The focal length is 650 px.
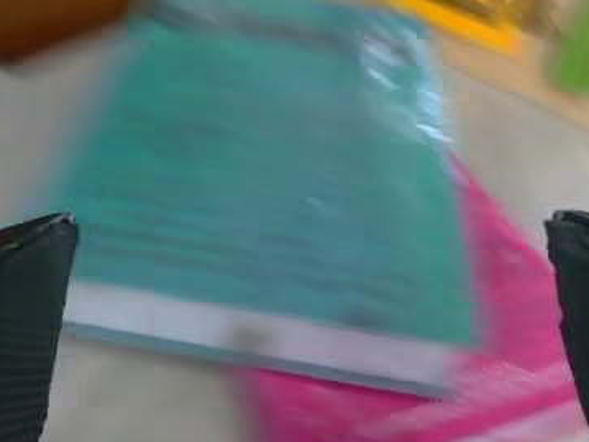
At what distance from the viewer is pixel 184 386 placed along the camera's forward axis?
23.3cm

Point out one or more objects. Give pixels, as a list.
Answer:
- book (260, 171)

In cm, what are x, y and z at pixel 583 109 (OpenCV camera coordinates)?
(17.9, -7.0, 40.8)

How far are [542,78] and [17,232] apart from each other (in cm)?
38.6

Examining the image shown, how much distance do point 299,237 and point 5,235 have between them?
6.47 inches

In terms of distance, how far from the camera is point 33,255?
8.2cm

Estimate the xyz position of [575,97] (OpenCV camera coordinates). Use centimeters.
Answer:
(17.3, -7.7, 40.5)

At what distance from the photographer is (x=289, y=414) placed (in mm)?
216

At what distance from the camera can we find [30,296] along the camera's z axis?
0.08 m

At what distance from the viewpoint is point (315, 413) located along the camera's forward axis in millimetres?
218

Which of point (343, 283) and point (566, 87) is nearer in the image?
point (343, 283)

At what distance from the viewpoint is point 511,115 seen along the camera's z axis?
40.6 centimetres

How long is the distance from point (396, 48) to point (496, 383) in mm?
180

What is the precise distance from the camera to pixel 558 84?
1.314 ft

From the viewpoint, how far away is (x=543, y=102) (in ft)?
1.36

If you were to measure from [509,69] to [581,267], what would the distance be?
1.142 feet

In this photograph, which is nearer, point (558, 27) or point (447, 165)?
point (447, 165)

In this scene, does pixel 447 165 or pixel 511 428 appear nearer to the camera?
pixel 511 428
